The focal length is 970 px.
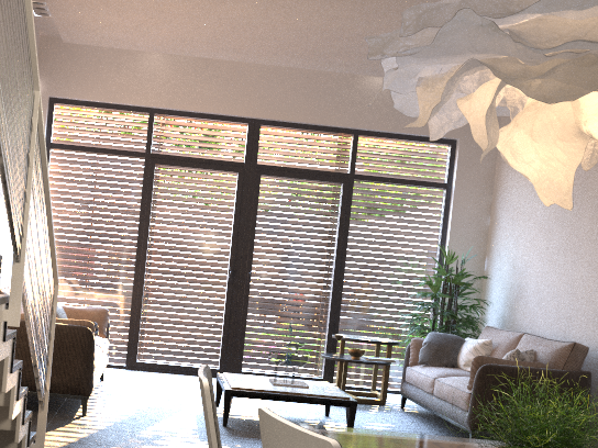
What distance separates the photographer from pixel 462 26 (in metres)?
2.23

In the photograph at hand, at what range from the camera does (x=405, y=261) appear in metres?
11.2

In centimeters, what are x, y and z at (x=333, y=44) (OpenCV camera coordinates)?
(31, -168, 941)

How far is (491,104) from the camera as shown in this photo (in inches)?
92.6

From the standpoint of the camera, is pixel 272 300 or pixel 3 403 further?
pixel 272 300

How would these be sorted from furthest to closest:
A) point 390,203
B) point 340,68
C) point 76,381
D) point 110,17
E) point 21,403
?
1. point 390,203
2. point 340,68
3. point 110,17
4. point 76,381
5. point 21,403

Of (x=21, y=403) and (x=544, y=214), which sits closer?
(x=21, y=403)

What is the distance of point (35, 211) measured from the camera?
433 cm

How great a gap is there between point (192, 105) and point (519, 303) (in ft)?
13.2

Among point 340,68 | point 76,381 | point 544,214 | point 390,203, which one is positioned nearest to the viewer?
point 76,381

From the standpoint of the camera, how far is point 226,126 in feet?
36.0

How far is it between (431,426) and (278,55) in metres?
4.01

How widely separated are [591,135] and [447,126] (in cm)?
53

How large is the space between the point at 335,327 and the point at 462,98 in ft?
28.0

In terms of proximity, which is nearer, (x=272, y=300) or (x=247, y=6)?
(x=247, y=6)

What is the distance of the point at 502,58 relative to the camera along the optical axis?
2.34 metres

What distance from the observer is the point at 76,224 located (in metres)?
10.7

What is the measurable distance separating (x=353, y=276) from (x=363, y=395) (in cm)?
142

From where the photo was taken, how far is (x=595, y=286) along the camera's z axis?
27.3 feet

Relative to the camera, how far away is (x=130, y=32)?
9550 millimetres

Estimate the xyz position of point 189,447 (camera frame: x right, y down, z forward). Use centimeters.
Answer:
(-73, 150, 642)

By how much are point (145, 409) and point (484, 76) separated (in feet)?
18.9

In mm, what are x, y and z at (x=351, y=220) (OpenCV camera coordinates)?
(580, -36, 11118)
